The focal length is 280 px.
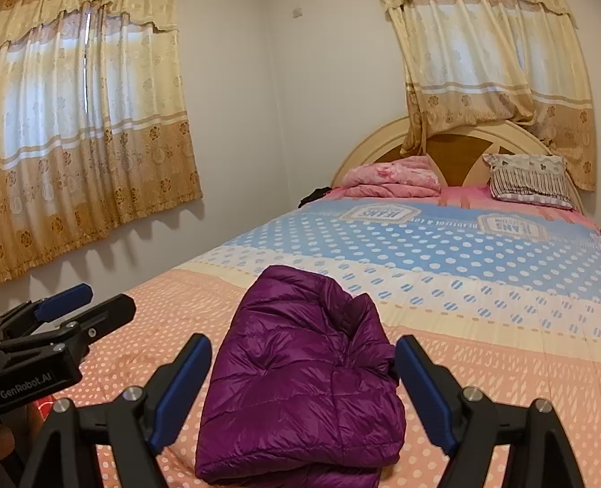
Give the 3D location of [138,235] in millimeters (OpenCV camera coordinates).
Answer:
(-1011, -72, 1529)

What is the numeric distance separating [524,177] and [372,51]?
138.5 centimetres

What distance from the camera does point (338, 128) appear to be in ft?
6.88

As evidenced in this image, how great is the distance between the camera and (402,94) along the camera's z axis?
1.69m

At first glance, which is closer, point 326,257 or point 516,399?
point 516,399

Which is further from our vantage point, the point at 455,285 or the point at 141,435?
the point at 455,285

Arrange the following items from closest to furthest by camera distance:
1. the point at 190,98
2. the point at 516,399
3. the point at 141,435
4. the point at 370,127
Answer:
the point at 141,435, the point at 516,399, the point at 190,98, the point at 370,127

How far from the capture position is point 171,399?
75 mm

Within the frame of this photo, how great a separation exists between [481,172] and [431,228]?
1037 mm

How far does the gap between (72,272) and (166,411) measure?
169.2 centimetres

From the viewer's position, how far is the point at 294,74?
2.13 m

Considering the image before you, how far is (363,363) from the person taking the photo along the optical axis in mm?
290

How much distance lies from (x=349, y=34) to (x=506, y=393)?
2384mm

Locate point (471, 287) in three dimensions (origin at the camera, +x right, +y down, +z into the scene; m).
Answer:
(0.381, 0.090, 0.529)

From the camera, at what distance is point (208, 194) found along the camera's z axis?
1920mm

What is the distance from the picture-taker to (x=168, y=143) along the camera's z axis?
1556mm

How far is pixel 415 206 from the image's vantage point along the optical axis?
121.7cm

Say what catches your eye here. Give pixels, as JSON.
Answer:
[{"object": "bedspread", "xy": [534, 385]}]
